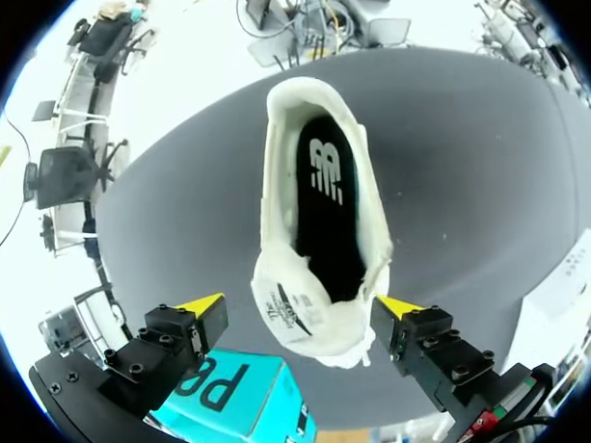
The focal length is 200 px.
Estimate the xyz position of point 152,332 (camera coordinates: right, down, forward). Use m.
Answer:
(-0.062, 0.048, 0.062)

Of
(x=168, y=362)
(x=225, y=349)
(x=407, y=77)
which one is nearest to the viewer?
(x=168, y=362)

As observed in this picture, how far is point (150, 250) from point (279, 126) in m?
0.337

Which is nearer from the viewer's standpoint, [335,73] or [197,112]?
[335,73]

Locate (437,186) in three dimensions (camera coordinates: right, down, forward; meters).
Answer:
(0.159, -0.040, 0.187)

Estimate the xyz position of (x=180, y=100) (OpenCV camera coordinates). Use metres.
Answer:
(-0.833, -0.872, 1.106)

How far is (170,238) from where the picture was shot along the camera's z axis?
11.41 inches

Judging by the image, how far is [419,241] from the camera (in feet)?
0.658

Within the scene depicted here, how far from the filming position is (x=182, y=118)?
1114 mm

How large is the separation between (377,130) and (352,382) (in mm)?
372

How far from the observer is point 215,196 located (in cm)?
25.6

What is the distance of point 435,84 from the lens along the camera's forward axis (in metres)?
0.165

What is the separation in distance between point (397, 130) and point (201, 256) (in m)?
0.306

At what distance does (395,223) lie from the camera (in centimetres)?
20.5

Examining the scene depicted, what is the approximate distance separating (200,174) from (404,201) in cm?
26.3

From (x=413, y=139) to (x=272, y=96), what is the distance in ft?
0.535

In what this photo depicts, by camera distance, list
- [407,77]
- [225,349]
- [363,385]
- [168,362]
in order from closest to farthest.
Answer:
[168,362] < [407,77] < [363,385] < [225,349]

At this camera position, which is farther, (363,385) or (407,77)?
(363,385)

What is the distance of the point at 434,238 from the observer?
0.640 ft

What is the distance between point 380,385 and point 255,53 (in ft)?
3.882

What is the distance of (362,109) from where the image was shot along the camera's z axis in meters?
0.196

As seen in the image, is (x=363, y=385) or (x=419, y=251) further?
(x=363, y=385)

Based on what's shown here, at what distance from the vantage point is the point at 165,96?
1142 millimetres
